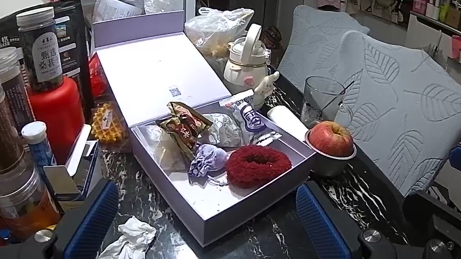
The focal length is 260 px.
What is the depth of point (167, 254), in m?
0.30
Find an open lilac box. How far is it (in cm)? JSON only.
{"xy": [251, 208], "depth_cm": 33.1}
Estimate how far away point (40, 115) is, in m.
0.32
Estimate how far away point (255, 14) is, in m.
3.37
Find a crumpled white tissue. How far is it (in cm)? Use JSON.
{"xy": [127, 244], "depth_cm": 28.8}
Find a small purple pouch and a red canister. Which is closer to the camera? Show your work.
Small purple pouch: pixel (204, 159), depth ≈ 40.9 cm
Red canister: pixel (56, 108), depth ≈ 33.8 cm
Compare the depths: 33.8 < 40.9
Closer: red canister
